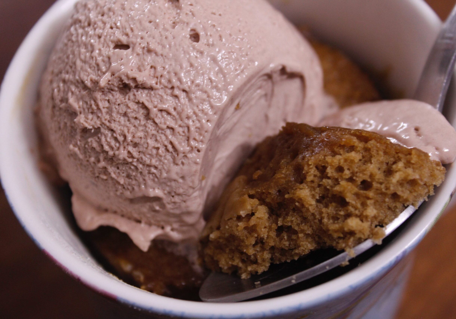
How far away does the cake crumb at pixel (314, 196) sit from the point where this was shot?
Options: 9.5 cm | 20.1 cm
9.5 cm
